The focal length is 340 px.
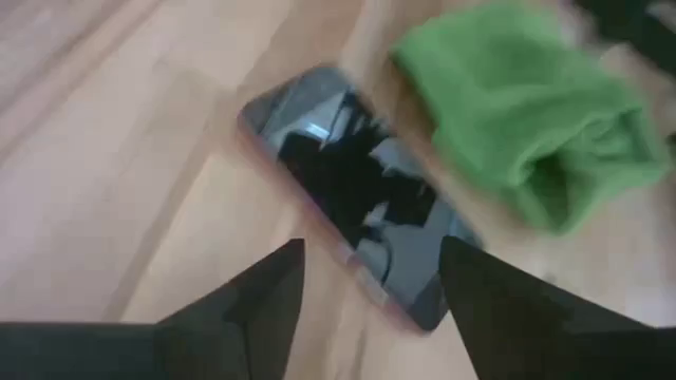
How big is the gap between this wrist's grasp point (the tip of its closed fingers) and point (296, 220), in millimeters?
74

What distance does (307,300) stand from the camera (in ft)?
0.535

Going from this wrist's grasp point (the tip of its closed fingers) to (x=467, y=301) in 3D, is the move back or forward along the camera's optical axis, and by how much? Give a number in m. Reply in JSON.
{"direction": "back", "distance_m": 0.022}

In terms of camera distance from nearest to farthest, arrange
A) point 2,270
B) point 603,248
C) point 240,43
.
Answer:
point 2,270 → point 240,43 → point 603,248

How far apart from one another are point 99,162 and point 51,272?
49 mm

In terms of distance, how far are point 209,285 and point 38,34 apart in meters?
0.142

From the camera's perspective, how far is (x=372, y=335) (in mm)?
169

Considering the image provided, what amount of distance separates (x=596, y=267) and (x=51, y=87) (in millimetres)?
350

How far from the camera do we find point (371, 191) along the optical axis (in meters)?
0.193

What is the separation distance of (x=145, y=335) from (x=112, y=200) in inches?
5.39

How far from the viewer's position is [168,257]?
14.7cm

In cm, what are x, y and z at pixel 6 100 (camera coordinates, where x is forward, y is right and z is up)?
(14.4, -14.1, 3.9)

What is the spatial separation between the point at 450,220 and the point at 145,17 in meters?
0.206

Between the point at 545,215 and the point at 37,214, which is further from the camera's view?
the point at 545,215

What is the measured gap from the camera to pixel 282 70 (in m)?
0.204

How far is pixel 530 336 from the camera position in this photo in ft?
0.209

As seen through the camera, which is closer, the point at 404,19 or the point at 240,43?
the point at 240,43

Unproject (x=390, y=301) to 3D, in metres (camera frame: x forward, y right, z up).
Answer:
(0.177, 0.026, -0.057)

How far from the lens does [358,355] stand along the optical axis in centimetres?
16.3

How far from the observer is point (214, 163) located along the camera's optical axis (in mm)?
169

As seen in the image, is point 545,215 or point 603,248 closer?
point 545,215

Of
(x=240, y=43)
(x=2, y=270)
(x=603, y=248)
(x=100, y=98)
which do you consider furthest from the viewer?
(x=603, y=248)

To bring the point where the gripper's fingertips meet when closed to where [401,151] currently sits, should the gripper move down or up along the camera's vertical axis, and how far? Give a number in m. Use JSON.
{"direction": "up", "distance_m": 0.044}

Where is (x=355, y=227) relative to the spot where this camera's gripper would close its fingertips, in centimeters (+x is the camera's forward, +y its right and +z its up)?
(7.2, -0.2, 0.0)

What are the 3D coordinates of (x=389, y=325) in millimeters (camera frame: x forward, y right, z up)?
(174, 25, -68)

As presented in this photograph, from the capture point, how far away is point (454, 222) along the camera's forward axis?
0.209m

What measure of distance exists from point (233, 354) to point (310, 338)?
4.45 inches
